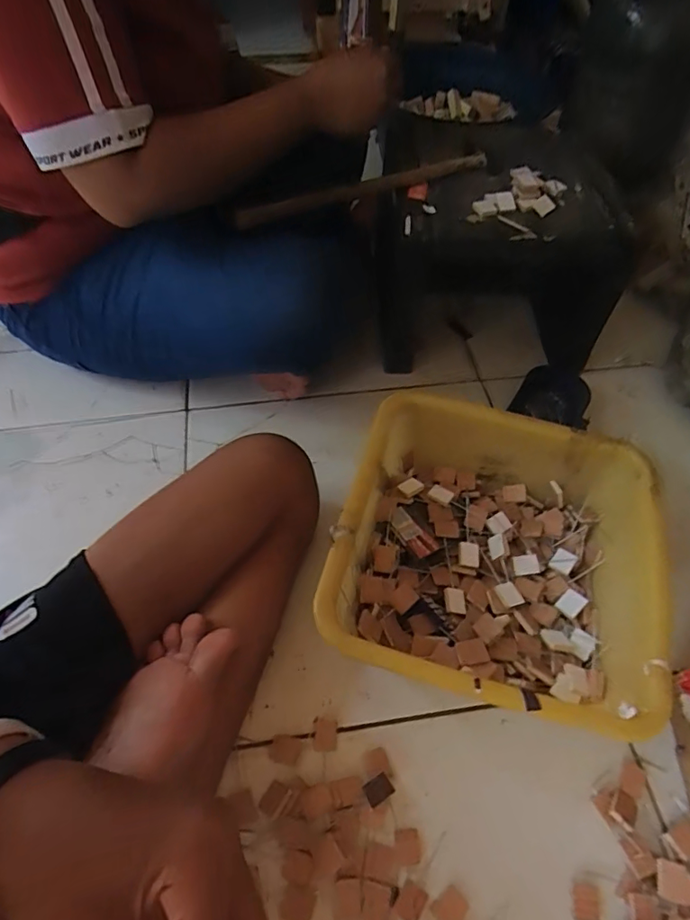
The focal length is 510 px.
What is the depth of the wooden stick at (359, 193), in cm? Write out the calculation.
Endpoints: (235, 222), (486, 158)
Real size ≈ 29.8 cm
Apparent size = √((486 - 235)² + (222 - 158)²) = 259 px
Distance = focal length × real size / apparent size = 510 × 29.8 / 259 = 58.7 cm
